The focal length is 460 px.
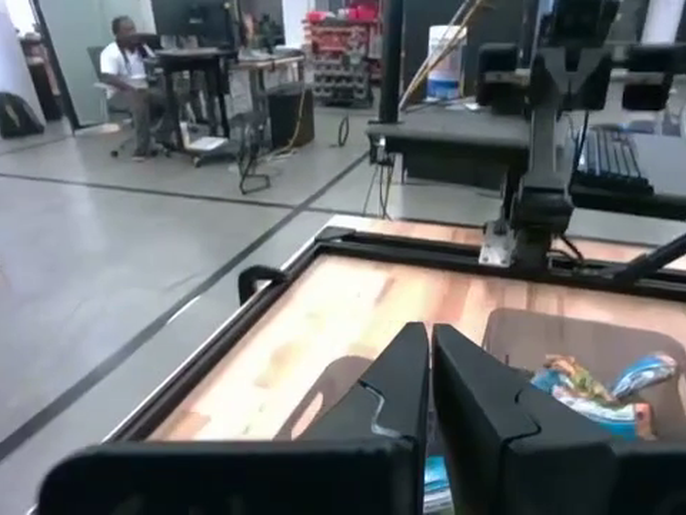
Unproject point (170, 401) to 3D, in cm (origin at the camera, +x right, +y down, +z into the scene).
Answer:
(-18.4, 15.5, 51.5)

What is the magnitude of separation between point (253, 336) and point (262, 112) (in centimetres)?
406.8

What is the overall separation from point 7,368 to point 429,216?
7.598 feet

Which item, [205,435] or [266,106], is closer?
[205,435]

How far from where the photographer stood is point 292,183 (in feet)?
12.677

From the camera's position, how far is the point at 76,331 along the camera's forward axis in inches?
84.83

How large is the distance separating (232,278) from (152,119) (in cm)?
275.4

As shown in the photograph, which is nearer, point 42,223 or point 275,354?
point 275,354

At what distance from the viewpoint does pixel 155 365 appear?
190.0 centimetres

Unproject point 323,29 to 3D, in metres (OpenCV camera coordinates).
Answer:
(-0.180, -2.244, 4.596)

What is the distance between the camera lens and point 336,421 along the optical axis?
6.3 centimetres

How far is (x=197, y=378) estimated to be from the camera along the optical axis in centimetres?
55.2

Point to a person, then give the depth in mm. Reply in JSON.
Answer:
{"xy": [133, 72], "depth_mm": 4281}

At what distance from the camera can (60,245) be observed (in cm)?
297.9

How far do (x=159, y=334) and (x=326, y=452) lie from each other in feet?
7.302

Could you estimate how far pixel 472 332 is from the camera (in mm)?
608

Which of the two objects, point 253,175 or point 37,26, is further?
point 37,26

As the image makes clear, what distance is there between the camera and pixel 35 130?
208.07 inches
